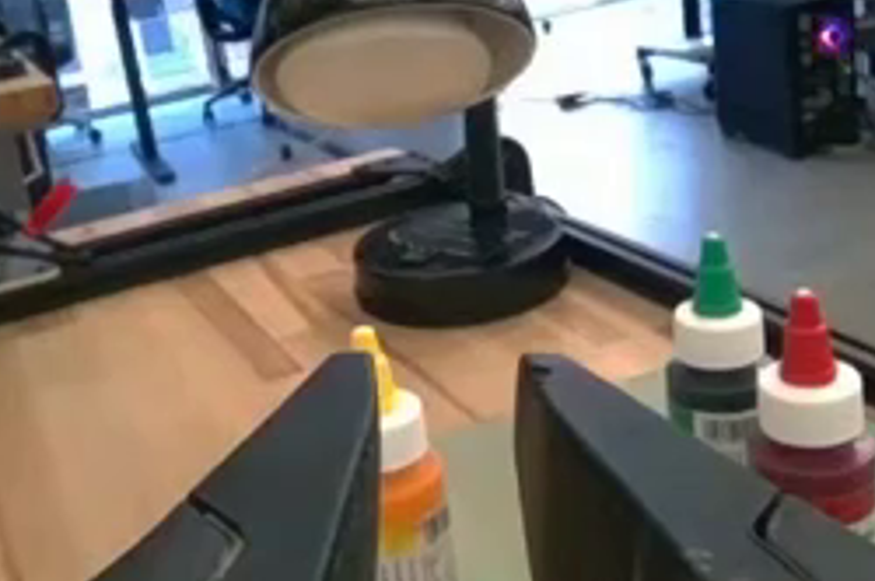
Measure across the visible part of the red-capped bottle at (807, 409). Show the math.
Actual size ≈ 2.6 cm
Edges: (761, 409), (862, 409)
Size in the image = 862 − 761 = 101 px
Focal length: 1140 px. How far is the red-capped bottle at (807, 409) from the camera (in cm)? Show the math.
Depth = focal length × actual size / size in the image = 1140 × 2.6 / 101 = 29.3 cm
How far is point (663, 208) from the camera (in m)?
3.234
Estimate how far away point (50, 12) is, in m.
3.894
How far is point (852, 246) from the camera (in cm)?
285.6
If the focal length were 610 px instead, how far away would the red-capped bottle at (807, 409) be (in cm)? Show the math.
Depth = focal length × actual size / size in the image = 610 × 2.6 / 101 = 15.7 cm
